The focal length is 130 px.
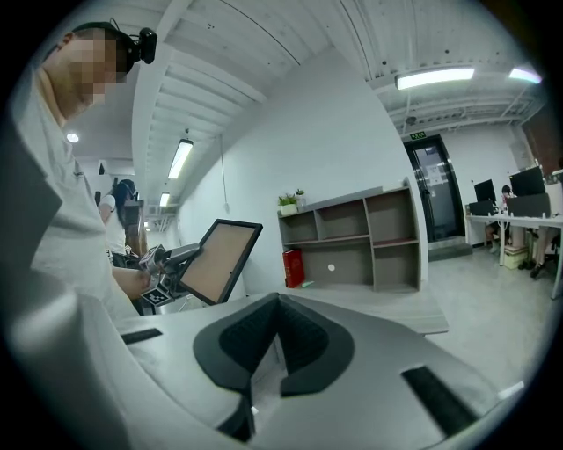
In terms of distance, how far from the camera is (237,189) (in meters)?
1.508

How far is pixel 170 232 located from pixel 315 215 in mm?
4776

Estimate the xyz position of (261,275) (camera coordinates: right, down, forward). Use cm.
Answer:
(-22.6, 54.3, 134.3)

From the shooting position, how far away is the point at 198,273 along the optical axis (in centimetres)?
23.7

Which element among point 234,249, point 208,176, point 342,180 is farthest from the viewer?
point 208,176

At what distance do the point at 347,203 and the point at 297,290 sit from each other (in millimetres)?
668

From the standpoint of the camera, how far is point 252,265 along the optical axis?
141.9cm

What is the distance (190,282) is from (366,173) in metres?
0.965

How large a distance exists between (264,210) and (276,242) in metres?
0.326

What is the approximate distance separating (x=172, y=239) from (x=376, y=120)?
5246 mm

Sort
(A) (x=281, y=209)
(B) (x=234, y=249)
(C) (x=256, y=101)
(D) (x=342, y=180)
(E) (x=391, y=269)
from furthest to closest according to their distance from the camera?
(C) (x=256, y=101) > (A) (x=281, y=209) > (D) (x=342, y=180) > (E) (x=391, y=269) > (B) (x=234, y=249)

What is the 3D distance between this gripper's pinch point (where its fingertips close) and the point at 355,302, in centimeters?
68.7

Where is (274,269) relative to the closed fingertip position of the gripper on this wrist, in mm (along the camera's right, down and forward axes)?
(-80, 380, 1126)

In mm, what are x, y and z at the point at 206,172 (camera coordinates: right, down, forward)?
(-1349, -908, 2061)

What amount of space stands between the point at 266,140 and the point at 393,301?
5.138 ft

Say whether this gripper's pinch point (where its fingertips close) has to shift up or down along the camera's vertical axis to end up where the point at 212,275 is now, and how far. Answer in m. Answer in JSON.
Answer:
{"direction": "down", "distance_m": 0.047}

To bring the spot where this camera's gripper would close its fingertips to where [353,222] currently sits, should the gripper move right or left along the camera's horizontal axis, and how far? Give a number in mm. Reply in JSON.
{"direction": "right", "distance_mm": 452}

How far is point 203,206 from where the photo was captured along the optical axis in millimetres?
2175

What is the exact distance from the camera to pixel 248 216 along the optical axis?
141.1cm

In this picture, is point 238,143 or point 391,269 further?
point 238,143

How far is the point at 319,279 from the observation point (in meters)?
0.932

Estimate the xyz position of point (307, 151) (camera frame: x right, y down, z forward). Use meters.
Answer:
(0.189, -0.566, 0.950)

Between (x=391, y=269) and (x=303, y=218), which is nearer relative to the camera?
(x=391, y=269)

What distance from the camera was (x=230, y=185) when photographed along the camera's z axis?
1.609m

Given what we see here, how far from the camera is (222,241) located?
29.0 cm

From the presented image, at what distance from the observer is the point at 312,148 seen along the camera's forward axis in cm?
92.0

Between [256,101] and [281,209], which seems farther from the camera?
[256,101]
